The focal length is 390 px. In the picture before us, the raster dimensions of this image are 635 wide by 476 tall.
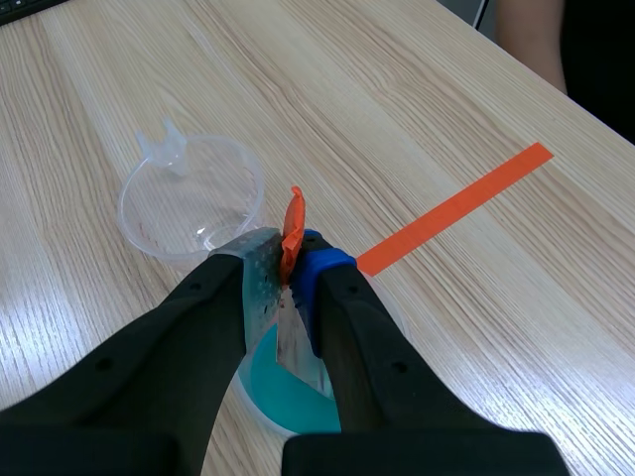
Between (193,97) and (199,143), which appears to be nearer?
(199,143)

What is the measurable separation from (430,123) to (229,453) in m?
0.325

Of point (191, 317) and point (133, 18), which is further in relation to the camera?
point (133, 18)

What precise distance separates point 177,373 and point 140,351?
0.035 feet

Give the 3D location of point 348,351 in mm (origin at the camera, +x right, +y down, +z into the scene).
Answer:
(5, 23, 77)

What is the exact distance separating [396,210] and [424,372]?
0.908 feet

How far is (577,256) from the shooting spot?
30.7 centimetres

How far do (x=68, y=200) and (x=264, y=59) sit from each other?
245 mm

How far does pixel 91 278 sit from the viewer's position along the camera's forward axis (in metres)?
0.322

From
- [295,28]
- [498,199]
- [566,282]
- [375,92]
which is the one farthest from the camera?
[295,28]

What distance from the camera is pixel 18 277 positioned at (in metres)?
0.327

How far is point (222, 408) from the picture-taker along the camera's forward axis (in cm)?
27.4

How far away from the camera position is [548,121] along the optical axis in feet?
1.199

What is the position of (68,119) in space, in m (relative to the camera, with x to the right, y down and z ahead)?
(-0.267, -0.122, 0.401)

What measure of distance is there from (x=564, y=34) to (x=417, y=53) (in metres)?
0.215

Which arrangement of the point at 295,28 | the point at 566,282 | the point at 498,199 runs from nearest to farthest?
the point at 566,282, the point at 498,199, the point at 295,28

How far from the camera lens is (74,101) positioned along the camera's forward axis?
0.412m

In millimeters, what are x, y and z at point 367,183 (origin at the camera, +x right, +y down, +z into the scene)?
(39, -46, 348)

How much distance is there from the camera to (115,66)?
1.419ft

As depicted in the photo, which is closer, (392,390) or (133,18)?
(392,390)

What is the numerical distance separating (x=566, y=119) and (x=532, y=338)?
8.61 inches

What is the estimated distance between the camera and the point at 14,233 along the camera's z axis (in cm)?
34.6

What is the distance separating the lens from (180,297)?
0.084 metres
